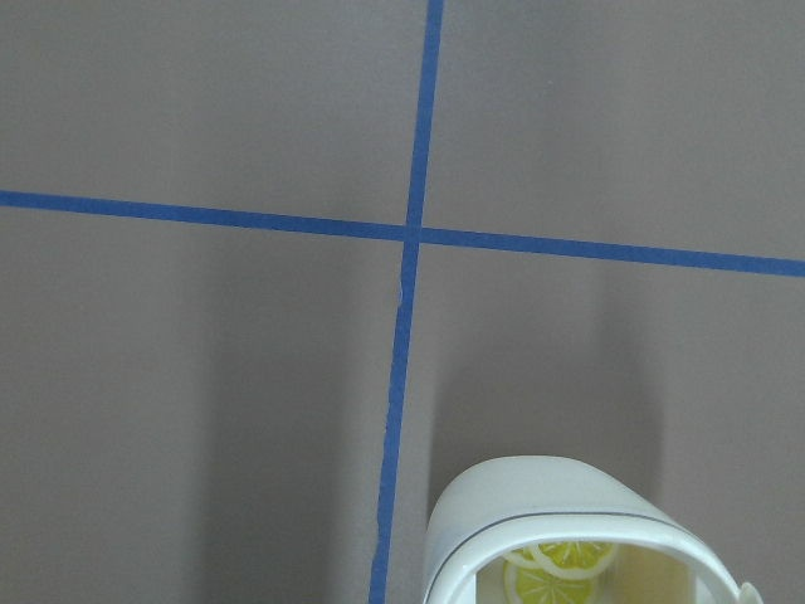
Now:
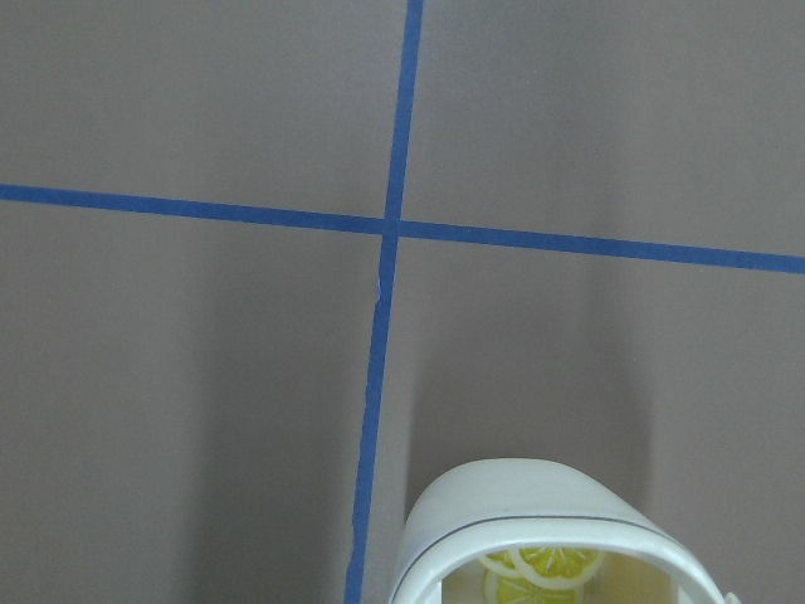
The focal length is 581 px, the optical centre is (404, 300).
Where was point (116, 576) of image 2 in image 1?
[150, 571]
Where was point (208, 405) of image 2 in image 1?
[237, 406]
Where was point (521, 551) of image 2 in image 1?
[540, 544]
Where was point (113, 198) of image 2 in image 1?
[142, 206]
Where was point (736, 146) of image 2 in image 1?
[744, 155]
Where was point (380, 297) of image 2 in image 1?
[402, 302]
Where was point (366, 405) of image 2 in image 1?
[389, 406]
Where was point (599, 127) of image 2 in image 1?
[612, 137]
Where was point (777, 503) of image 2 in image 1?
[782, 496]
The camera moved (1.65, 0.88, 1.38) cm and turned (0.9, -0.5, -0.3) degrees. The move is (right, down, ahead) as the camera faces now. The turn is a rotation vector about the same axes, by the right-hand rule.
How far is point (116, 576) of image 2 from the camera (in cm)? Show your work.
Same point in image 1: (150, 571)
Lens distortion: small
With the camera's turn undone = (150, 571) rotated by (-0.9, 0.5, 0.3) degrees = (153, 580)
Parallax in x = 153 - 116 = 37 px
Pixels from centre = 153 - 404 = -251 px
Depth = (focal length * move right - pixels from centre * move ahead) / parallax = (581 * 1.65 - (-251) * 1.38) / 37 = (958.65 - (-346.38)) / 37 = 1305.03 / 37 = 35.3 cm
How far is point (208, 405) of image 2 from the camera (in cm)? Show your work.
Same point in image 1: (237, 406)
Lens distortion: small
With the camera's turn undone = (237, 406) rotated by (-0.9, 0.5, 0.3) degrees = (241, 414)
Parallax in x = 241 - 208 = 33 px
Pixels from centre = 241 - 404 = -163 px
Depth = (focal length * move right - pixels from centre * move ahead) / parallax = (581 * 1.65 - (-163) * 1.38) / 33 = (958.65 - (-224.94)) / 33 = 1183.59 / 33 = 35.9 cm
